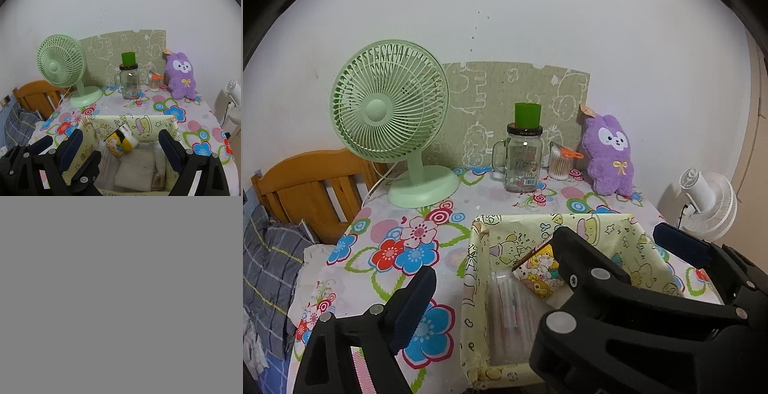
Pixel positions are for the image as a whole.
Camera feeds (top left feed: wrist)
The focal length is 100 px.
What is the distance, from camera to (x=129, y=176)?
0.481 feet

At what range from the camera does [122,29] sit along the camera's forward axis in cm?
39.7

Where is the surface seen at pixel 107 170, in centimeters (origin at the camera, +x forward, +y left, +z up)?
(18.5, 3.1, -16.1)

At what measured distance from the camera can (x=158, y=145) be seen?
21.6 cm

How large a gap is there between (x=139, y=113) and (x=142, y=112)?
1.1cm

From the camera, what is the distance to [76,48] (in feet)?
0.906

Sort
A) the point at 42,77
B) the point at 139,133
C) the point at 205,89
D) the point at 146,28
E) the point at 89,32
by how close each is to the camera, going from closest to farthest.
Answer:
the point at 139,133, the point at 146,28, the point at 89,32, the point at 205,89, the point at 42,77

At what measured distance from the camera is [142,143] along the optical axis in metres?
0.226

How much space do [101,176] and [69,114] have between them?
0.295 metres

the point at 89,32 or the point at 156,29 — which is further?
the point at 89,32

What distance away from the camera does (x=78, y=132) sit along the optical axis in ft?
0.336

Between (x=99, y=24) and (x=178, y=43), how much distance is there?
38.7 cm

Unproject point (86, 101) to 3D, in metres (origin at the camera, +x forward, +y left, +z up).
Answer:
(0.431, 0.149, -0.016)

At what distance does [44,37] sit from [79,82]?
0.424m

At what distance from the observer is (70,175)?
12.6 cm

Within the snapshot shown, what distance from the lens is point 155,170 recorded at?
0.509 feet

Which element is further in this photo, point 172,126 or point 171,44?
point 171,44
